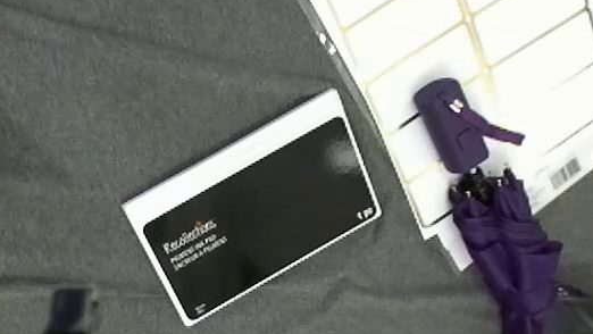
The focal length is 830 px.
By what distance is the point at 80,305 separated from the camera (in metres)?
0.143

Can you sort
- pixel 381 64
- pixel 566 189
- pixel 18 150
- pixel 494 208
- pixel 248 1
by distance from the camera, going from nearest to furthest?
pixel 18 150 → pixel 248 1 → pixel 381 64 → pixel 494 208 → pixel 566 189

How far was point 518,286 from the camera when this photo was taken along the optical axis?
0.769m

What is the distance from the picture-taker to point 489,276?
2.548 ft

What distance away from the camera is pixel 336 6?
67.0cm

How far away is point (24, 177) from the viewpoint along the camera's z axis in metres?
0.603

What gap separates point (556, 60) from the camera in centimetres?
77.3

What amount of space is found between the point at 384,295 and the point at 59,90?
0.352 metres

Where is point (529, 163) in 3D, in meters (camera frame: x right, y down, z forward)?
(0.207, -0.002, 0.794)

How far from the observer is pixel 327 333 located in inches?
29.83

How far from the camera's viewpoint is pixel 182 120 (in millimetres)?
643

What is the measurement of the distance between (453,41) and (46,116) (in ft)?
1.118

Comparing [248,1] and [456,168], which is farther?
[456,168]

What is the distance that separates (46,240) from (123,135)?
10.1 centimetres

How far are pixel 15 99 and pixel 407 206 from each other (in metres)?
0.352

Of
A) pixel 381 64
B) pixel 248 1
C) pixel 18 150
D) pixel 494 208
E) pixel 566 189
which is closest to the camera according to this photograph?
pixel 18 150

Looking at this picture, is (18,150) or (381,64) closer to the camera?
(18,150)

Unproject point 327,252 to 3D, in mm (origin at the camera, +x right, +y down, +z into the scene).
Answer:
(26, 75, 731)

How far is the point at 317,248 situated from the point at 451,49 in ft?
0.649

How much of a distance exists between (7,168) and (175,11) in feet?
0.557

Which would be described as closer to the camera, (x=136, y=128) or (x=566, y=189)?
(x=136, y=128)

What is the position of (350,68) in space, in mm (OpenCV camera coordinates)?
(41, -78, 690)

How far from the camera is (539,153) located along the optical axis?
79.6cm
